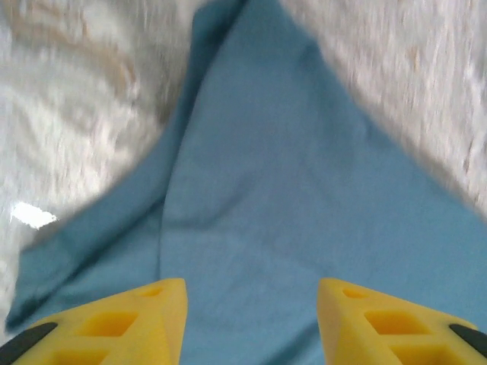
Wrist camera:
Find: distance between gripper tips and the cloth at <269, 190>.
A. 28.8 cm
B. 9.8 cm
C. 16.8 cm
B.
